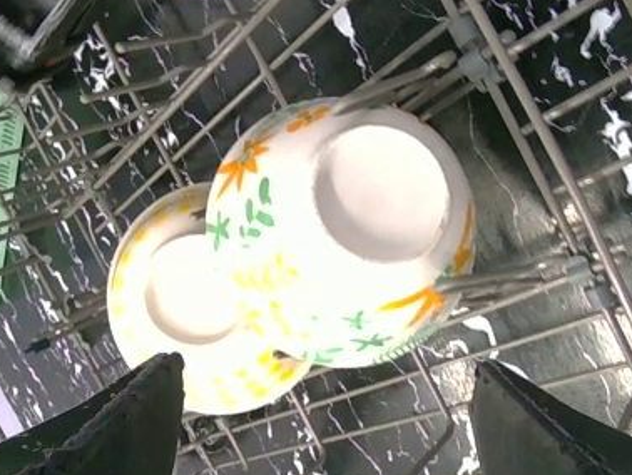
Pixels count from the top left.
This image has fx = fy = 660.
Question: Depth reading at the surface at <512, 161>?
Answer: 33.1 centimeters

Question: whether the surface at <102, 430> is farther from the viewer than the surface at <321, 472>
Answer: No

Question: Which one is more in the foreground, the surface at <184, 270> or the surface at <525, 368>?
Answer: The surface at <184, 270>

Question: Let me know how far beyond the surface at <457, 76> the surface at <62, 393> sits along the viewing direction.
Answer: 41.5 centimeters

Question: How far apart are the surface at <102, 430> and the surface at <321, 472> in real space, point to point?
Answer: 43.8 centimeters

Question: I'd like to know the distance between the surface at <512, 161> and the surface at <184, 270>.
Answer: 17.0 centimeters

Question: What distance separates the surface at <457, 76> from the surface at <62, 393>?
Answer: 60.8 centimeters

